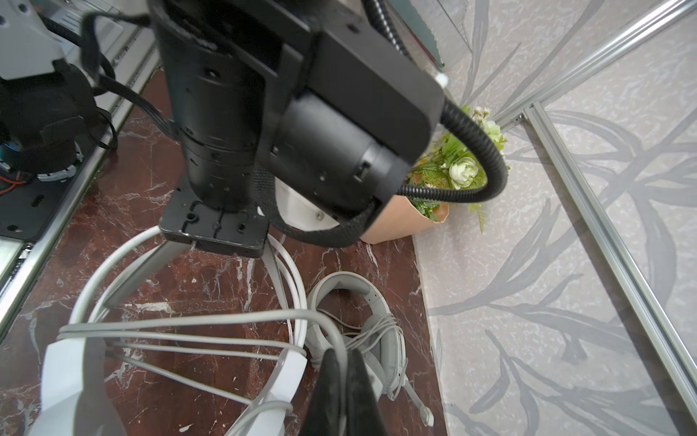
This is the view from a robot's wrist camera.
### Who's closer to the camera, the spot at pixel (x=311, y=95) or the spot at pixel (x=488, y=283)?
spot at pixel (x=311, y=95)

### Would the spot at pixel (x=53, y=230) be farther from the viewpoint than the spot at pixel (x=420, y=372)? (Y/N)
N

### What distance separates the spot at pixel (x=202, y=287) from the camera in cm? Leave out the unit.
36.3

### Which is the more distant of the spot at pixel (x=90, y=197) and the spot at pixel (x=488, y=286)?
spot at pixel (x=488, y=286)

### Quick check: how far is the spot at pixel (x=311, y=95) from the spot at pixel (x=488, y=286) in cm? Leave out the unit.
64.9

